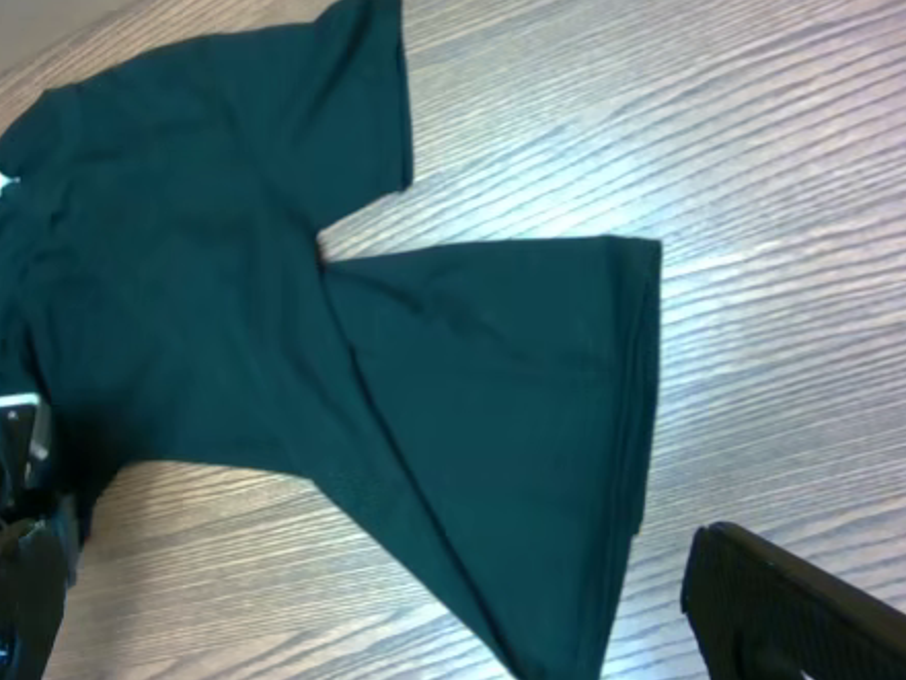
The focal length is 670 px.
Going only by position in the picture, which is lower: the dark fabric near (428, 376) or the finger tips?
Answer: the finger tips
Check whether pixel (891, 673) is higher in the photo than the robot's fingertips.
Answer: no
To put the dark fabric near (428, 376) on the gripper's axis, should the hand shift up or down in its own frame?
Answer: down
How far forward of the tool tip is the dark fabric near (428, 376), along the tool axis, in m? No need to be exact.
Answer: 0.33
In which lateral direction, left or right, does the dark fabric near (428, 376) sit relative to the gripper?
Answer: right
